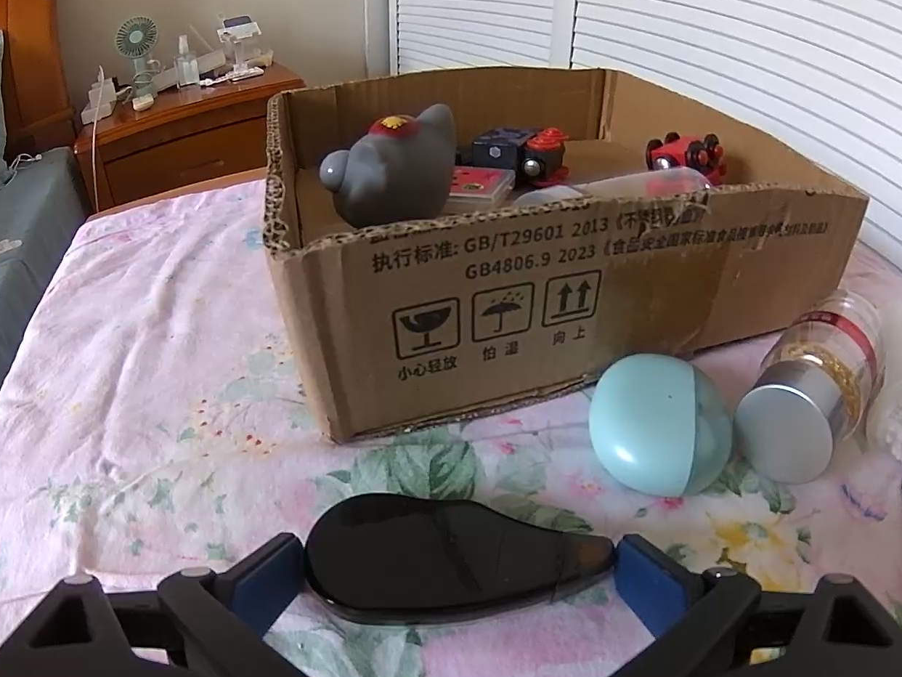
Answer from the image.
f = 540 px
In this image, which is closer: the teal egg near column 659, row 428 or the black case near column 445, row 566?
The black case is in front.
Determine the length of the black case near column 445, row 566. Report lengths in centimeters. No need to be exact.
Approximately 9 cm.
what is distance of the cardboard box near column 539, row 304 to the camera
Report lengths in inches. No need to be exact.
7 in or so.
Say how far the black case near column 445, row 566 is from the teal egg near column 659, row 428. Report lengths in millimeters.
Best guess: 82 mm.
